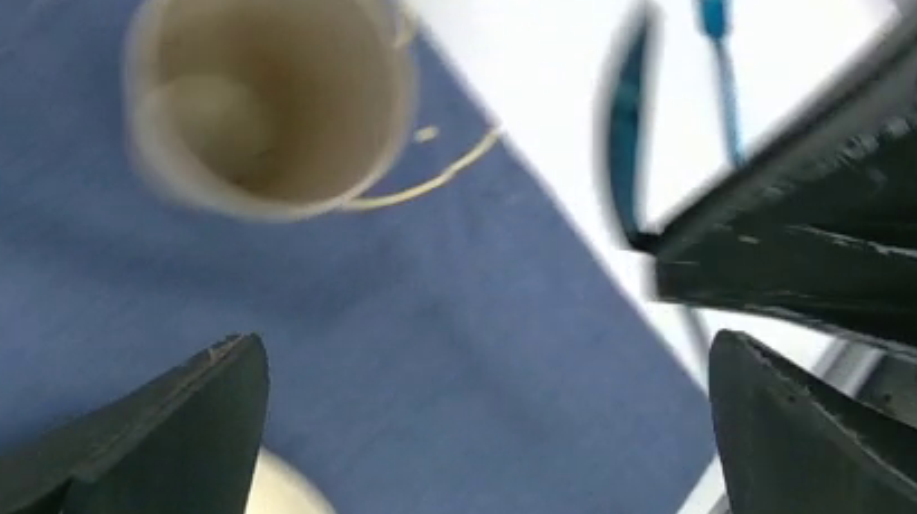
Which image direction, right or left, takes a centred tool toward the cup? left
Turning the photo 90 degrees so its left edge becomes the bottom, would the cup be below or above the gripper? below
